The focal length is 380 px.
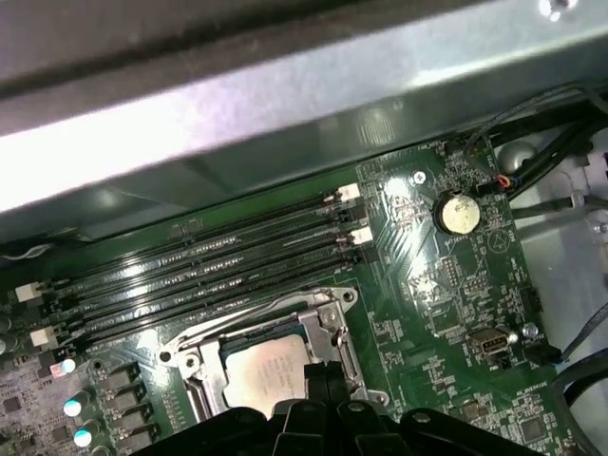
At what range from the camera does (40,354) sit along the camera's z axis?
0.526 feet

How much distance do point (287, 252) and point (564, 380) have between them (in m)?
0.146

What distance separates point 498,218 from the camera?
7.72 inches

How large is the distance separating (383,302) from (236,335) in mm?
75

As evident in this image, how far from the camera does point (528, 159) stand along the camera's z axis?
20.8cm

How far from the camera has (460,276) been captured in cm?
19.4

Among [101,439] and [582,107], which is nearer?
[101,439]

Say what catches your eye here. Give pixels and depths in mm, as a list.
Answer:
- coin battery (457, 213): 187 mm

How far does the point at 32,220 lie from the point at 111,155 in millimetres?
101

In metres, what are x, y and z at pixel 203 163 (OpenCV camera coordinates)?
(-0.024, -0.017, 0.093)

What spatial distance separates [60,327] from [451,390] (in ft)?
0.631

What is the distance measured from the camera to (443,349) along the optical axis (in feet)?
0.637

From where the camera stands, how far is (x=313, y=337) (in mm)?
181

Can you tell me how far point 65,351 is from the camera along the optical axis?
0.543 feet

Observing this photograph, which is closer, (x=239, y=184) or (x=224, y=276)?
(x=239, y=184)

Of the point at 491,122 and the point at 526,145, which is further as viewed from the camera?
the point at 526,145

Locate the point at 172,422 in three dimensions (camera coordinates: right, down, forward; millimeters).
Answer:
(-64, 93, 183)

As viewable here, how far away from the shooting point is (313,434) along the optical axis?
0.091 meters
